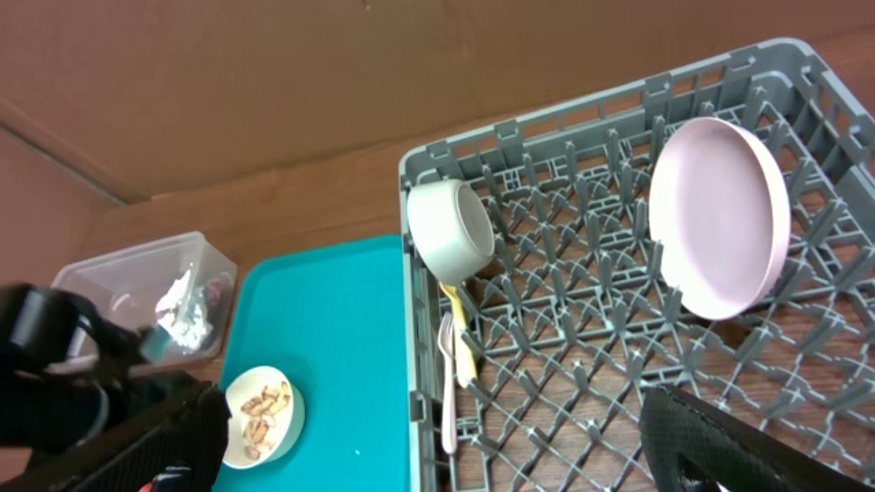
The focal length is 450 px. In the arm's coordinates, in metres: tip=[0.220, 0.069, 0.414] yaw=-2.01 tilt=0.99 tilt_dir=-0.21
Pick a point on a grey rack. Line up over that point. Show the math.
Grey rack: at (574, 451)
Going straight down, the gripper lands at: (571, 482)
Gap right in the image ~ 0.007 m
Gap up in the image ~ 0.028 m
Image right, in the arm's axes = (cos(yaw), sin(yaw)) = (cos(-2.01), sin(-2.01)) = (-0.425, -0.905)
Image up, in the arm's axes = (-sin(yaw), cos(yaw)) = (0.905, -0.425)
Move = gap right * image right + gap up * image up = 0.007 * (-0.425, -0.905) + 0.028 * (0.905, -0.425) = (0.022, -0.018) m
Goal = tip + move = (0.220, 0.069) + (0.022, -0.018) = (0.242, 0.051) m
Length of the move = sqrt(0.022**2 + (-0.018)**2) = 0.028 m
Already lined up (within 0.02 m)? 0.028 >= 0.02, so no
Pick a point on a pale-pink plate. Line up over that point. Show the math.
Pale-pink plate: at (718, 211)
Going straight down, the gripper lands at: (571, 482)
Gap right in the image ~ 0.173 m
Gap up in the image ~ 0.222 m
Image right, in the arm's axes = (cos(yaw), sin(yaw)) = (cos(-2.01), sin(-2.01)) = (-0.425, -0.905)
Image up, in the arm's axes = (-sin(yaw), cos(yaw)) = (0.905, -0.425)
Move = gap right * image right + gap up * image up = 0.173 * (-0.425, -0.905) + 0.222 * (0.905, -0.425) = (0.127, -0.251) m
Goal = tip + move = (0.220, 0.069) + (0.127, -0.251) = (0.347, -0.182) m
Length of the move = sqrt(0.127**2 + (-0.251)**2) = 0.281 m
Already lined up (within 0.02 m)? 0.281 >= 0.02, so no
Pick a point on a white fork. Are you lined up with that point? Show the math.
White fork: at (447, 390)
Going straight down, the gripper lands at: (571, 482)
Gap right in the image ~ -0.120 m
Gap up in the image ~ 0.093 m
Image right, in the arm's axes = (cos(yaw), sin(yaw)) = (cos(-2.01), sin(-2.01)) = (-0.425, -0.905)
Image up, in the arm's axes = (-sin(yaw), cos(yaw)) = (0.905, -0.425)
Move = gap right * image right + gap up * image up = -0.120 * (-0.425, -0.905) + 0.093 * (0.905, -0.425) = (0.135, 0.069) m
Goal = tip + move = (0.220, 0.069) + (0.135, 0.069) = (0.355, 0.138) m
Length of the move = sqrt(0.135**2 + 0.069**2) = 0.152 m
Lined up (within 0.02 m)? 0.152 >= 0.02, so no
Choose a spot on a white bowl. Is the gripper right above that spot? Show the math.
White bowl: at (451, 226)
Going straight down, the gripper lands at: (571, 482)
Gap right in the image ~ -0.072 m
Gap up in the image ~ 0.216 m
Image right, in the arm's axes = (cos(yaw), sin(yaw)) = (cos(-2.01), sin(-2.01)) = (-0.425, -0.905)
Image up, in the arm's axes = (-sin(yaw), cos(yaw)) = (0.905, -0.425)
Move = gap right * image right + gap up * image up = -0.072 * (-0.425, -0.905) + 0.216 * (0.905, -0.425) = (0.226, -0.027) m
Goal = tip + move = (0.220, 0.069) + (0.226, -0.027) = (0.446, 0.042) m
Length of the move = sqrt(0.226**2 + (-0.027)**2) = 0.228 m
Lined up (within 0.02 m)? 0.228 >= 0.02, so no
